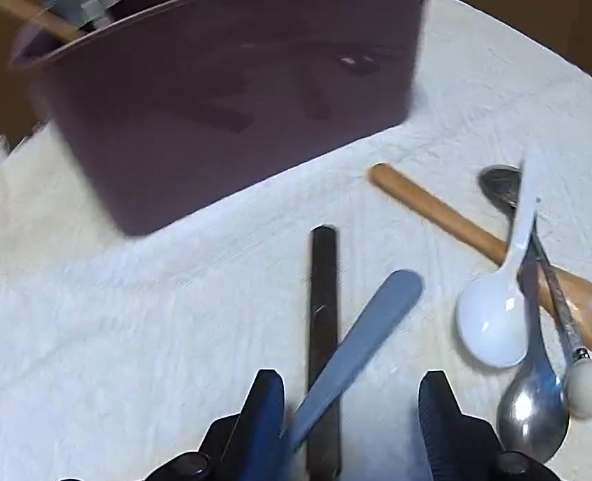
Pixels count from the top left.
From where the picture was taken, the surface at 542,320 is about 0.158m away.
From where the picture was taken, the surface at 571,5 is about 0.624m away.
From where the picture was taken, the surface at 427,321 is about 0.164m away.
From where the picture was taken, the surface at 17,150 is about 0.265m away.
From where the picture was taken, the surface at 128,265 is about 0.194m away.
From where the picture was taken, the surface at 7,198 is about 0.236m away.
